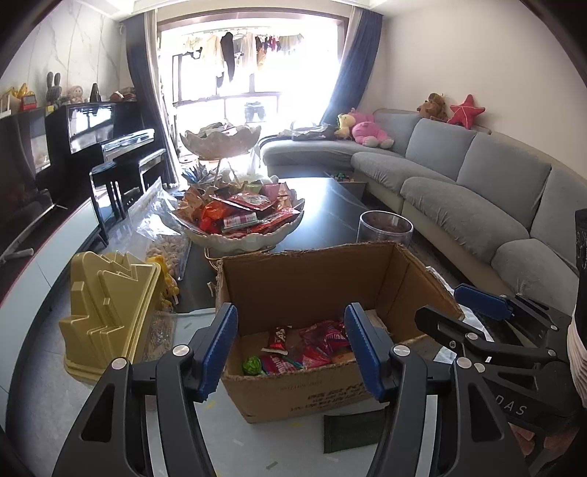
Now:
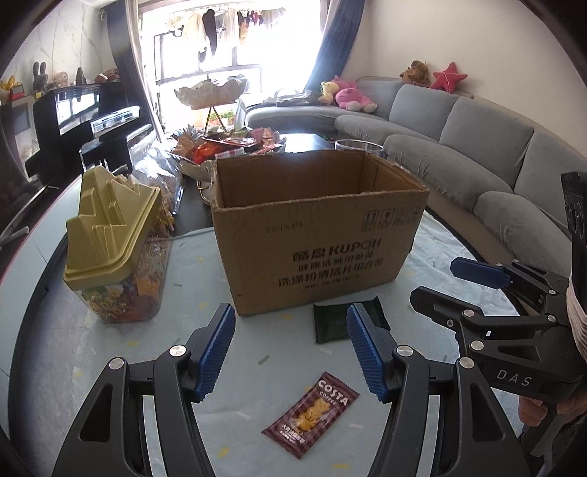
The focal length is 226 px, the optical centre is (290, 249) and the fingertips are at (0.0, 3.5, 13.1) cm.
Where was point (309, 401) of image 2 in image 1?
out of view
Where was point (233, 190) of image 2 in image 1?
[242, 290]
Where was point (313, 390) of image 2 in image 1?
out of view
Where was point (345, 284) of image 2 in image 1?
[358, 398]
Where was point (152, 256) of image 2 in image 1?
[155, 348]
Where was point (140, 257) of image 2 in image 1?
[143, 357]
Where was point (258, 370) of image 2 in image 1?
[266, 474]
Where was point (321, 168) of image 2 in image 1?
[344, 265]
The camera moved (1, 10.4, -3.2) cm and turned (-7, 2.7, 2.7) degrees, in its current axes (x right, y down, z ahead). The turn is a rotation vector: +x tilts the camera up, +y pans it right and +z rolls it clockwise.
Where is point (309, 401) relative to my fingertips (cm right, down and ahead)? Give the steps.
Same point in image 1: out of view, so can't triangulate
Estimated depth ≈ 18.5 cm
Right of the camera ≈ 1.9 cm
Down from the camera ≈ 15.0 cm
From the fingertips = (right, down, depth) − fingertips = (1.9, 15.0, 18.5) − (0.0, 3.5, 13.1) = (1.9, 11.5, 5.4) cm
Between the fingers? no
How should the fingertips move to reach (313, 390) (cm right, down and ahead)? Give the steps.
Same point in image 1: out of view, so can't triangulate
Estimated depth ≈ 19.5 cm
Right of the camera ≈ 2.3 cm
Down from the camera ≈ 14.2 cm
From the fingertips = (right, down, depth) − fingertips = (2.3, 14.2, 19.5) − (0.0, 3.5, 13.1) = (2.3, 10.7, 6.4) cm
Between the fingers? no
